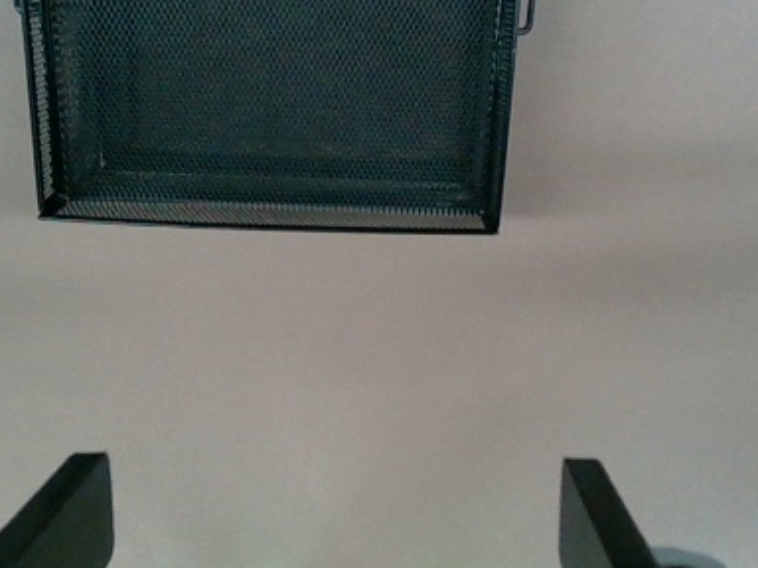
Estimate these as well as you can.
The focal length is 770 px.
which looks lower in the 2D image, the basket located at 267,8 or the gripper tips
the gripper tips
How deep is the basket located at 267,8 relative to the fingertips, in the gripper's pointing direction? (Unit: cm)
29.5 cm
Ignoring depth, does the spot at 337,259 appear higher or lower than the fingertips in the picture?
higher
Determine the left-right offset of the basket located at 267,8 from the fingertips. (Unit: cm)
5.9 cm to the left
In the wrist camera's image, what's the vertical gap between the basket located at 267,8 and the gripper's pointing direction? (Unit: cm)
13.6 cm up
